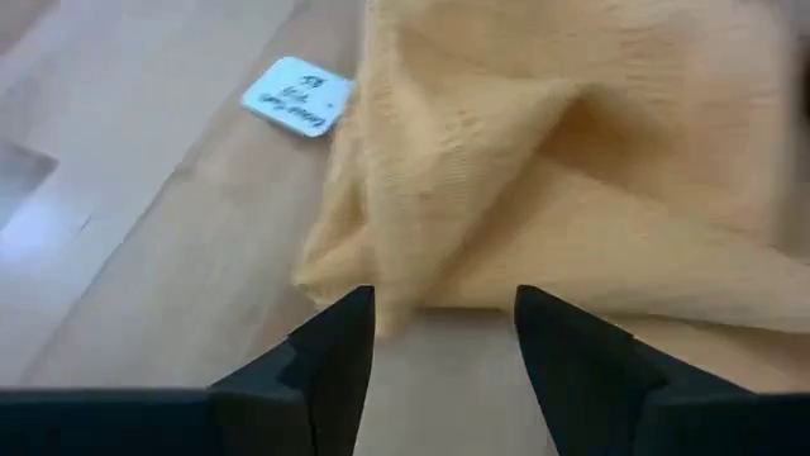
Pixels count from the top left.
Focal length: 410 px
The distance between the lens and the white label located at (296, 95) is 19.0cm.
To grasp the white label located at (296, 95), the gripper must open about 4.3cm.
